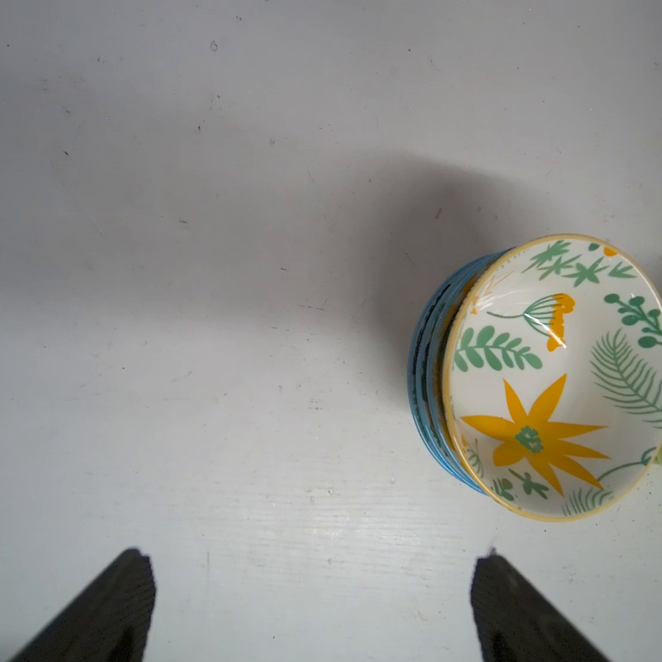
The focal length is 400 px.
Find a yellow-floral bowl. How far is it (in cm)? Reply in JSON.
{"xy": [560, 347], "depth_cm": 22.3}
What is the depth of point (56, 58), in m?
0.218
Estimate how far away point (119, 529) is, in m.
0.225
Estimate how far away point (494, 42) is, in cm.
27.4
